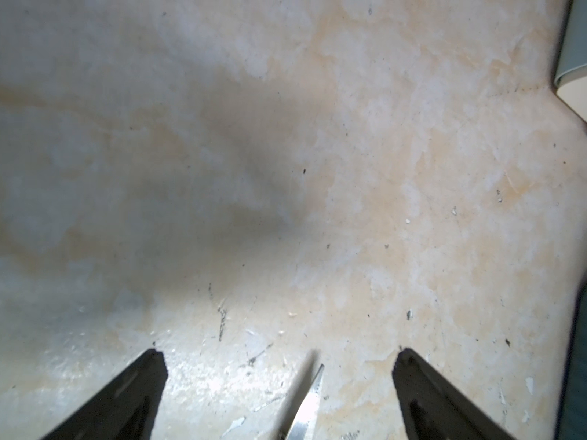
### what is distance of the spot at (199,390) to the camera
12 centimetres

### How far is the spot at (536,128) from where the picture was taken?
22 centimetres

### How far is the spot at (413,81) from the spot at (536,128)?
14 centimetres

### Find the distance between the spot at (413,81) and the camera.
17 centimetres

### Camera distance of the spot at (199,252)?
12 centimetres

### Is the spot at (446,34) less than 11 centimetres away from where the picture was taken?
no

